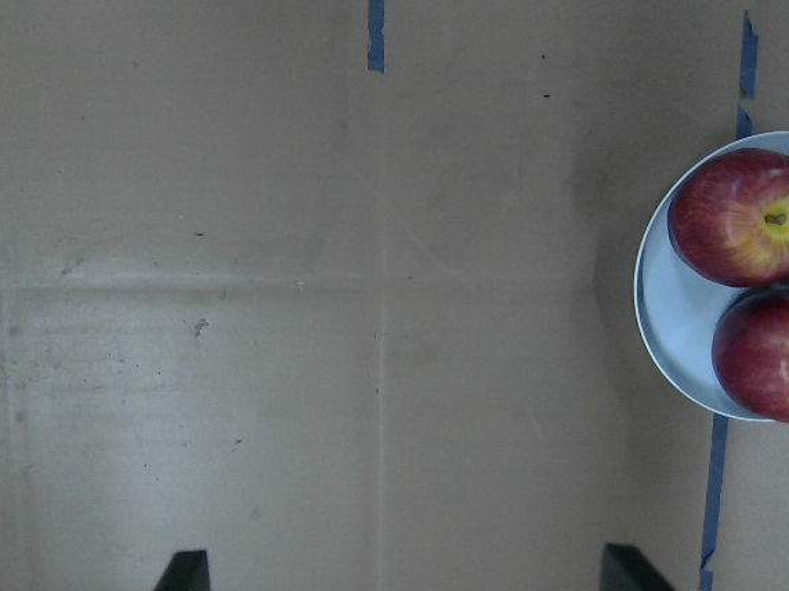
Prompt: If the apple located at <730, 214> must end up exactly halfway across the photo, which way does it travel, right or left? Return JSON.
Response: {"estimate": "left"}

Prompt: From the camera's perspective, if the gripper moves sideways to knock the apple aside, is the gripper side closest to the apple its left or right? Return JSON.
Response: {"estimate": "right"}

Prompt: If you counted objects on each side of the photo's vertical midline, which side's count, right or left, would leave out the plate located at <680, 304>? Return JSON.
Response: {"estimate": "left"}

